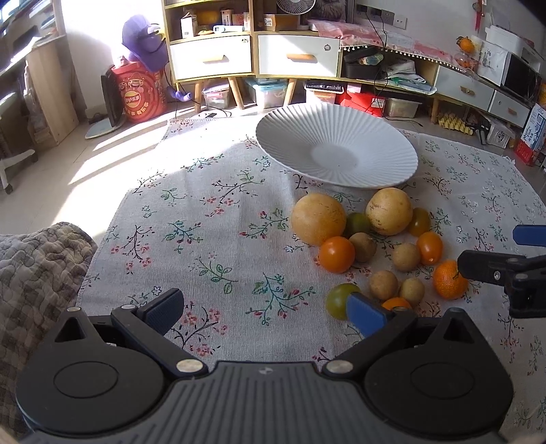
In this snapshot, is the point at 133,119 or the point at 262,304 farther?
the point at 133,119

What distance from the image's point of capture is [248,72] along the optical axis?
94.8 cm

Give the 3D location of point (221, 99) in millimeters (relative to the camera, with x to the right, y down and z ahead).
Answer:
(-206, -642, 1087)

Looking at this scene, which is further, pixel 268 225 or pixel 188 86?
pixel 188 86

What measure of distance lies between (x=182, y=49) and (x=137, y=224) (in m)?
1.001

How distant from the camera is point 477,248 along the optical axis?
214 millimetres

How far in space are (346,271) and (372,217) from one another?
58mm

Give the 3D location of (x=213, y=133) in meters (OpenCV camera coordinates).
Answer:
(-0.077, -0.147, 0.350)

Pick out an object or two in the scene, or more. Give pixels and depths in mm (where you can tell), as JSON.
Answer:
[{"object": "green tomato", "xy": [338, 301], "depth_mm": 173}, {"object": "orange tomato", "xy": [396, 303]}, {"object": "tabletop", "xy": [212, 239], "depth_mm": 227}]

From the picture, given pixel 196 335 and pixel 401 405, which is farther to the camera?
pixel 196 335

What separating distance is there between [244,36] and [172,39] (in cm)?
31.8

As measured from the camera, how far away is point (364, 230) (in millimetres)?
220

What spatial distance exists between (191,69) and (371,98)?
84.6 cm

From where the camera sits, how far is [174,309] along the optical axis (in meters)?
0.124

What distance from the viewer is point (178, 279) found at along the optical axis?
0.657ft

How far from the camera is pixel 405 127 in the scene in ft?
3.391

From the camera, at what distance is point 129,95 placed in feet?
3.273

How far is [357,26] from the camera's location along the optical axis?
80.2cm
